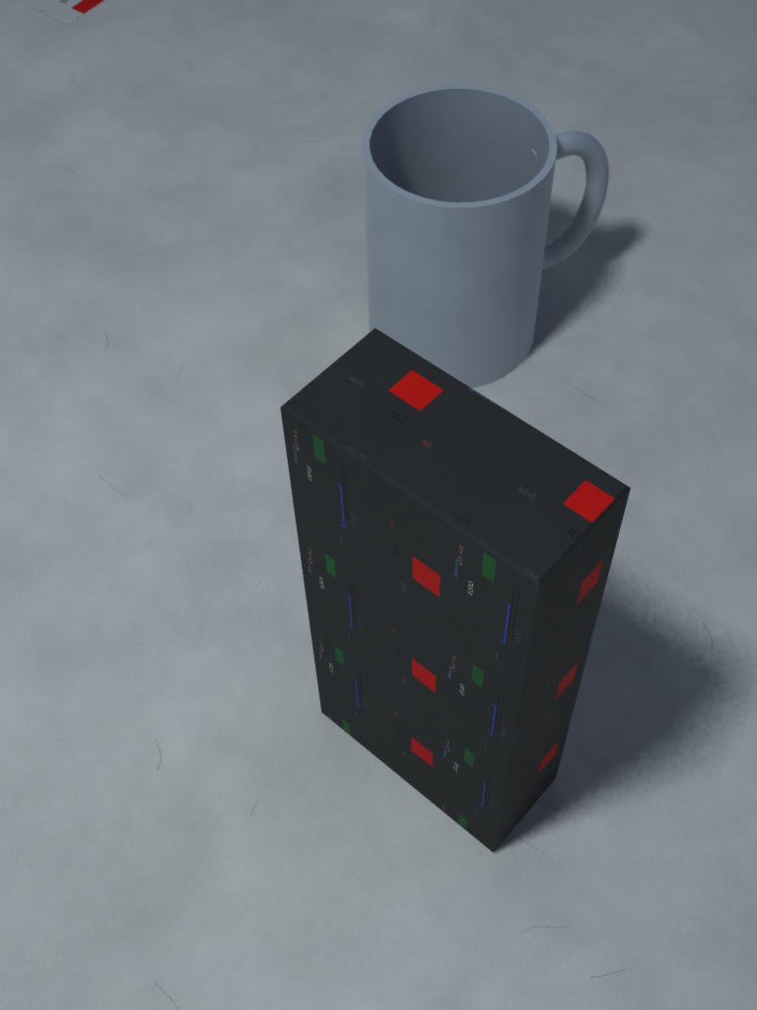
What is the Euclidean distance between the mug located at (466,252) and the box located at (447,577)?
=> about 20.7 cm
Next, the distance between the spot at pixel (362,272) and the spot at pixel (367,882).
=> about 29.7 cm
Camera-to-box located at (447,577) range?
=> about 29.2 cm
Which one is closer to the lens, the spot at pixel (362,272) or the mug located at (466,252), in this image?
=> the mug located at (466,252)
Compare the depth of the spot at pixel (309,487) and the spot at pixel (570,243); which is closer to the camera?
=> the spot at pixel (309,487)
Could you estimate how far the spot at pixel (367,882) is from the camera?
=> about 40.0 cm
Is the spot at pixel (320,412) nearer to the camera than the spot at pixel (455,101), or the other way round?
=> the spot at pixel (320,412)
